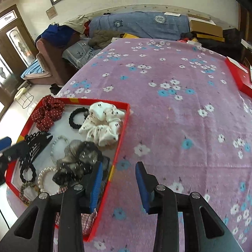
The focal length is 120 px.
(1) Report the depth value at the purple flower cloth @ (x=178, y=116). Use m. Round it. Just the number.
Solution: 0.24
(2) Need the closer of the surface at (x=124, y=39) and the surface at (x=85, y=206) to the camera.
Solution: surface at (x=85, y=206)
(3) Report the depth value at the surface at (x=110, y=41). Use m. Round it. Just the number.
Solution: 1.28
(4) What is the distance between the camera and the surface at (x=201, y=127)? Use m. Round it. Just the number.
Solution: 0.22
